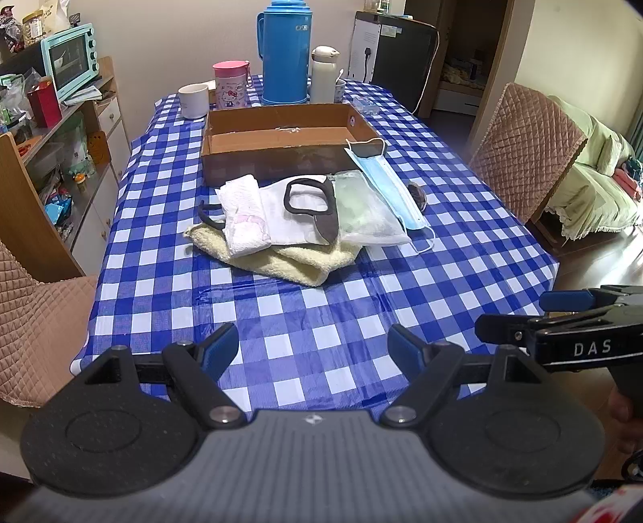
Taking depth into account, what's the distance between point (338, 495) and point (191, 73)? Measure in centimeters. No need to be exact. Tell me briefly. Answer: approx 162 centimeters
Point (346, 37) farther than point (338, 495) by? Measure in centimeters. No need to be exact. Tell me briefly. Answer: Something like 120 centimeters.
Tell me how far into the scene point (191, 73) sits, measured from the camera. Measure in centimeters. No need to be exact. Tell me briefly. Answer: About 120 centimeters from the camera.
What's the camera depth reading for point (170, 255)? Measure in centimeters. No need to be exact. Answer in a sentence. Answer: It's about 40 centimeters away.
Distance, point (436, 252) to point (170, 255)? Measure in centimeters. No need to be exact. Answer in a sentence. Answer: The distance is about 40 centimeters.
